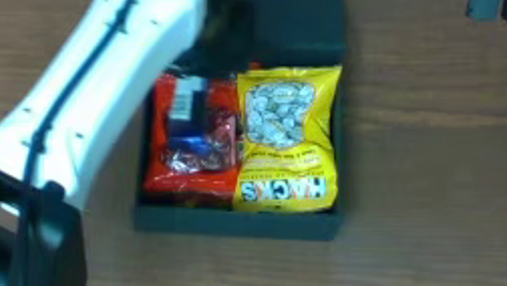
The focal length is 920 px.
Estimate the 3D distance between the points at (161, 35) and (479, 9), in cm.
25.2
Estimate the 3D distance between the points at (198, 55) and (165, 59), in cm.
17.3
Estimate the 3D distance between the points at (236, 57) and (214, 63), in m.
0.019
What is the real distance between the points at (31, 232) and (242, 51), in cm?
34.0
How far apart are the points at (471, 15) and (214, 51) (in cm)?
21.3
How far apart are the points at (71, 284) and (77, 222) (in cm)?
6.2
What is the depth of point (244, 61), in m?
0.777
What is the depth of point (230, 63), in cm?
77.6
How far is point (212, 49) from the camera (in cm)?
75.9
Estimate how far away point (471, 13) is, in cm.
67.2
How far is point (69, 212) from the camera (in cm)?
49.4
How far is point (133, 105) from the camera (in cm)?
57.8
